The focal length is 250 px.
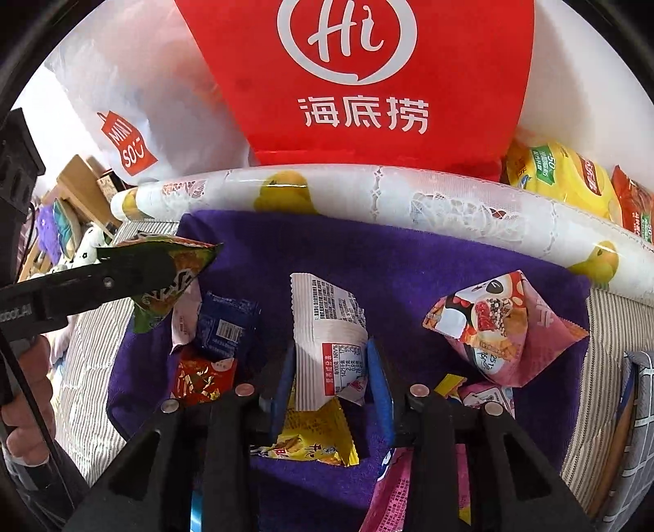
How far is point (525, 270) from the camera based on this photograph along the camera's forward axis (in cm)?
13.2

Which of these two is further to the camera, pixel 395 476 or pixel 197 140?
pixel 197 140

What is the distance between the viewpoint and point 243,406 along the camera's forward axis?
6.8 cm

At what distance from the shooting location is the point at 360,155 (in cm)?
18.1

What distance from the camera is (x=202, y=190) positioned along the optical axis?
19.1cm

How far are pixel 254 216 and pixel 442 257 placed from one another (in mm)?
143

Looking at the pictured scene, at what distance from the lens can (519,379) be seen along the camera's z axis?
9.9 centimetres

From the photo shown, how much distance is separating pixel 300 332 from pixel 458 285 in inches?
4.36

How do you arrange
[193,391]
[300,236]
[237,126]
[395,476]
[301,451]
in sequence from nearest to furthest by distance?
[395,476], [301,451], [193,391], [300,236], [237,126]

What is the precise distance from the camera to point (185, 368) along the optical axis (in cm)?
15.0

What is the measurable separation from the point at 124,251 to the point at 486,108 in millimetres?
212

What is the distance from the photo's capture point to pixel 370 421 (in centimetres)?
13.8

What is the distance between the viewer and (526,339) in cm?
9.6

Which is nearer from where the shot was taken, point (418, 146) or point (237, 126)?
point (418, 146)

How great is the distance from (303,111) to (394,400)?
0.623 feet

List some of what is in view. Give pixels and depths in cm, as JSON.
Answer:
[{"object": "green packet", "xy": [179, 278], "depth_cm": 11.7}, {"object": "white packet", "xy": [322, 311], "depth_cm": 11.3}, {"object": "blue packet", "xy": [224, 323], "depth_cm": 16.8}, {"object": "lemon-print roll", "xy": [408, 205], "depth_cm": 14.5}, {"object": "pink panda packet", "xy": [498, 327], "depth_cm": 10.0}, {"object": "towel", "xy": [408, 266], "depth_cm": 16.6}]

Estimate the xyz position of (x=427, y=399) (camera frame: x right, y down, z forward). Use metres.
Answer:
(0.031, 0.039, 0.072)

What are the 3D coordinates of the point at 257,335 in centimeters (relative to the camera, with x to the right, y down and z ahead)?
(-5.5, 4.2, 17.7)
